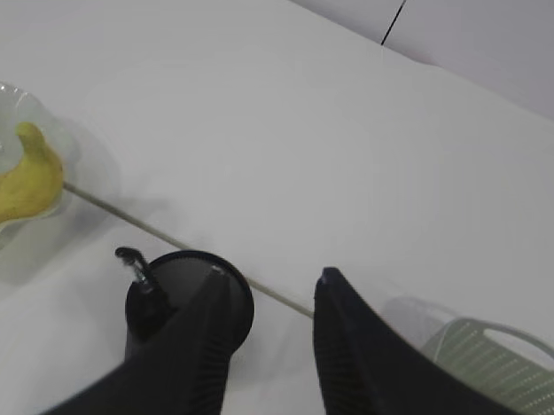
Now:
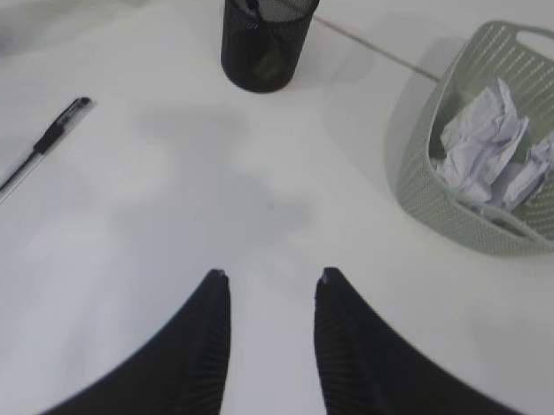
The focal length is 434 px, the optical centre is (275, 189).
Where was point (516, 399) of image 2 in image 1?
out of view
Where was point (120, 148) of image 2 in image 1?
out of view
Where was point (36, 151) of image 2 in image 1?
out of view
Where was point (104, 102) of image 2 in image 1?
out of view
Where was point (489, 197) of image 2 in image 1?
out of view
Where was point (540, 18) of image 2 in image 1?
[488, 265]
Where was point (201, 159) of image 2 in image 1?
out of view
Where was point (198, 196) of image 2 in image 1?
out of view
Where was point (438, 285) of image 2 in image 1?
out of view
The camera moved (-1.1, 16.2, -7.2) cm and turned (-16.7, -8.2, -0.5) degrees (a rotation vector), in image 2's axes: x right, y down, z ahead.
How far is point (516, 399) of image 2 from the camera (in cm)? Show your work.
Match in image 1: out of view, so can't triangulate
Depth by eye ≈ 36.8 cm
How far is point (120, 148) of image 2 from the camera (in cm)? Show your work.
Match in image 1: out of view, so can't triangulate
Depth by eye ≈ 40.3 cm
